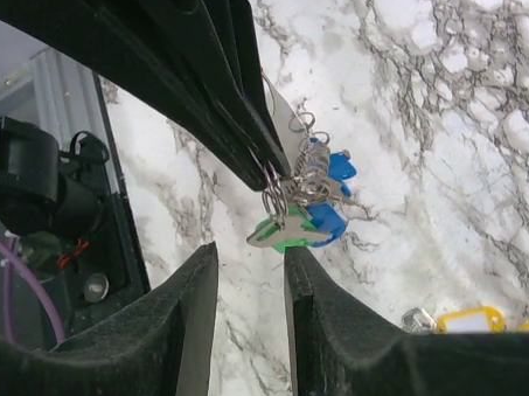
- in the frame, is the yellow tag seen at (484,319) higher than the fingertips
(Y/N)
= N.
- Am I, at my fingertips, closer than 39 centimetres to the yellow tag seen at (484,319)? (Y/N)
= Y.
